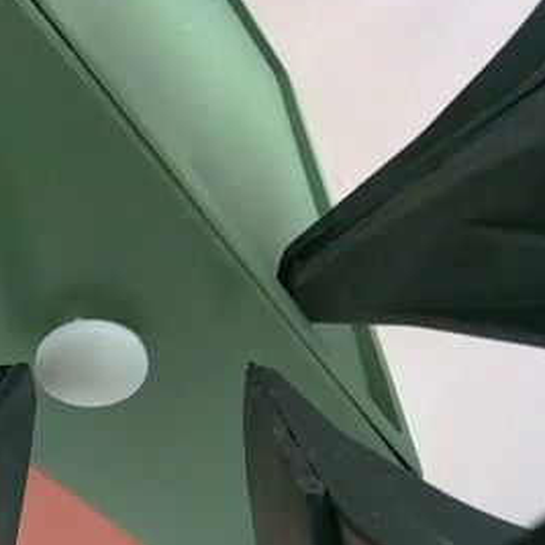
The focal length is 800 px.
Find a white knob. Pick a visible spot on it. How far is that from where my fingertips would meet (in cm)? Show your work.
Where the fingertips would meet: pixel (130, 384), depth ≈ 14.9 cm
White knob: pixel (92, 364), depth ≈ 14.5 cm
Forward = object depth - fingertip depth = 14.5 - 14.9 = -0.4 cm
Right of the fingertips ≈ -0.7 cm
Down from the fingertips ≈ -0.4 cm
Straight-line distance = √(forward² + right² + down²) = √((-0.4)² + (-0.7)² + (-0.4)²) = 0.9 cm
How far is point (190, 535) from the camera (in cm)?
19.3
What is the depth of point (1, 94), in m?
0.119
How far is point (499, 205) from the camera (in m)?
0.150
